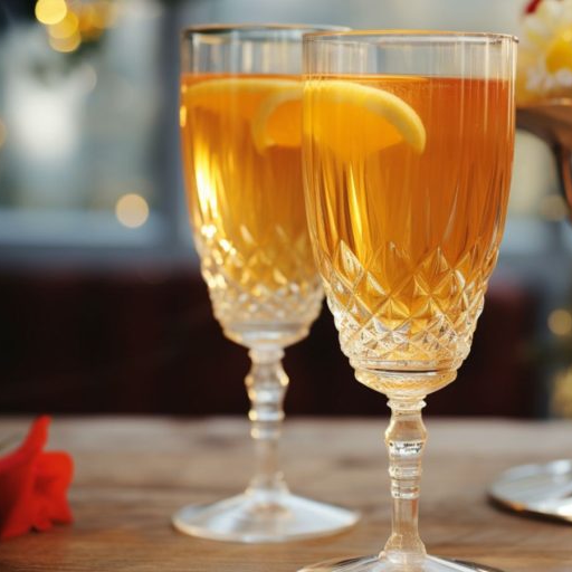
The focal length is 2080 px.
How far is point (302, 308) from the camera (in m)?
0.74
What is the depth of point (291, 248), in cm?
73.0
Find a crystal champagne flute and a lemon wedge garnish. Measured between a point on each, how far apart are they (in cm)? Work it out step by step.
Crystal champagne flute: pixel (251, 249), depth: about 72.7 cm
Lemon wedge garnish: pixel (361, 117), depth: about 62.7 cm
Offset in the image plane: about 5.4 cm
Depth offset = 72.7 - 62.7 = 10.0 cm
Total distance = sqrt(offset in the image plane^2 + depth offset^2) = sqrt(5.4^2 + 10.0^2) = 11.4 cm
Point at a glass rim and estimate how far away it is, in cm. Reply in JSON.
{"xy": [409, 36], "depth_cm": 62.3}
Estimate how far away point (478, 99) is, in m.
0.63
